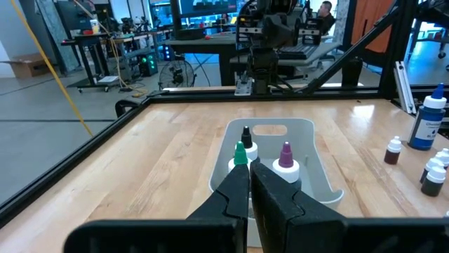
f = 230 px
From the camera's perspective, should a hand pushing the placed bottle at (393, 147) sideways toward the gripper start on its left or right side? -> right
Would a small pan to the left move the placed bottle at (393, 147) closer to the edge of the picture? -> yes
